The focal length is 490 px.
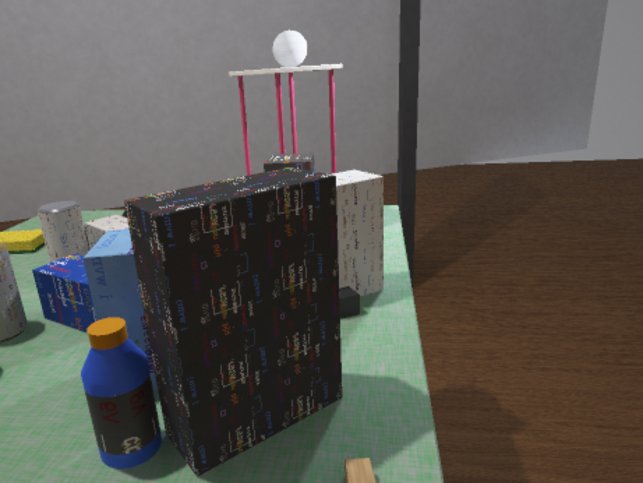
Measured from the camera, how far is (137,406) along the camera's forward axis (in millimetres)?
392

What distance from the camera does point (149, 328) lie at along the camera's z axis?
396mm

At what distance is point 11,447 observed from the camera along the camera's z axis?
0.426 m

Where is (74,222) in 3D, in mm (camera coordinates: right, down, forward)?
(-410, -31, 783)

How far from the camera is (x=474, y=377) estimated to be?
162.2 cm

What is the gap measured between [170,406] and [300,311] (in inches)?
5.35

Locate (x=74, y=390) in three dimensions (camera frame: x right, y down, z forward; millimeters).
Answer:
(-266, 160, 506)

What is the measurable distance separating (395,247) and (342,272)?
240 millimetres

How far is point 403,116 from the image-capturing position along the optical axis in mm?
2003

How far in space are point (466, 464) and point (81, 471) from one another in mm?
1109

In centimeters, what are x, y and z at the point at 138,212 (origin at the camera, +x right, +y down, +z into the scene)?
(-13.2, -2.1, 34.5)

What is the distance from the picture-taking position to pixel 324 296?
1.437 ft

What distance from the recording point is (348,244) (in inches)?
26.08

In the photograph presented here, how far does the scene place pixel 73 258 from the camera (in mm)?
674

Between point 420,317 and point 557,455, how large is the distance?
77.5 centimetres

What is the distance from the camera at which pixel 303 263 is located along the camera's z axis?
413 millimetres

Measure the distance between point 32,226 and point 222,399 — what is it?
0.954 meters
